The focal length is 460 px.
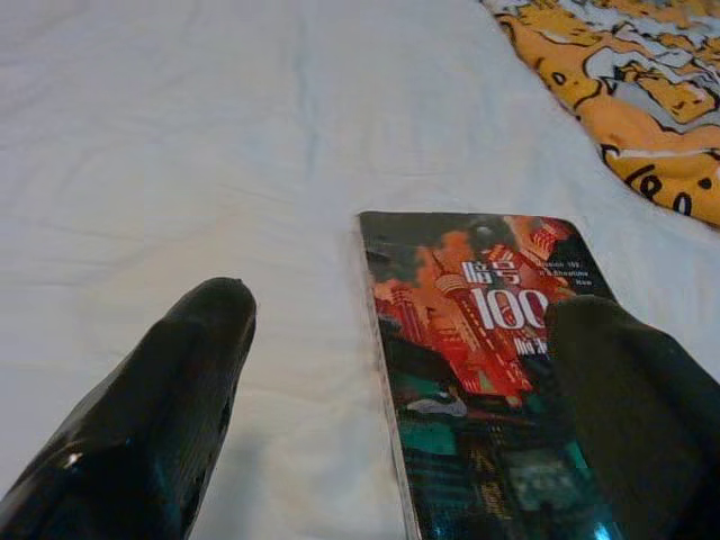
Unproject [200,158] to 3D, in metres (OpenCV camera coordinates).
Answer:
(-0.106, -0.075, 0.297)

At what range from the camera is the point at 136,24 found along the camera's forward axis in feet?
1.35

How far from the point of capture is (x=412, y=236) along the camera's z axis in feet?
0.89

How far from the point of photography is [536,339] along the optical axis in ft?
0.77

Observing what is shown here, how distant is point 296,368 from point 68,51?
0.33 m

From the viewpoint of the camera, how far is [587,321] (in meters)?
0.09

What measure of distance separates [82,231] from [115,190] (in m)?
0.04

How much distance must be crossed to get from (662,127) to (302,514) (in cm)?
47.6

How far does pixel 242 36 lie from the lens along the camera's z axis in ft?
1.45

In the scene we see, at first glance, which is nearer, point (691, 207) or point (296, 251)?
point (296, 251)

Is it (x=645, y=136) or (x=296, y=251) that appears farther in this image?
(x=645, y=136)

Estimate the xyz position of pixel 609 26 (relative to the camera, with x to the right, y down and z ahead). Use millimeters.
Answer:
(375, -376, 690)

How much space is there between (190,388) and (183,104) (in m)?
0.33

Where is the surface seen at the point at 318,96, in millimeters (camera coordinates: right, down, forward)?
(-38, -151, 389)

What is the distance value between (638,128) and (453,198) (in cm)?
24.0

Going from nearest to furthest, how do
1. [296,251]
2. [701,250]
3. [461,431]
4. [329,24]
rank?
1. [461,431]
2. [296,251]
3. [701,250]
4. [329,24]

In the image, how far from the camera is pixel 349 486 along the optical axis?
0.18m

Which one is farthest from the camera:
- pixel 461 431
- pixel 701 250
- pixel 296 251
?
pixel 701 250

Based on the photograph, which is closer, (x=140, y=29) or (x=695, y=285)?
(x=695, y=285)

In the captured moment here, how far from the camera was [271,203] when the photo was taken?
0.28 m

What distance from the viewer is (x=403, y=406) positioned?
0.655 feet

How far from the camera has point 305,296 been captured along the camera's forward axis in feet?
0.78

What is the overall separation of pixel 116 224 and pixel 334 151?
15.9 cm
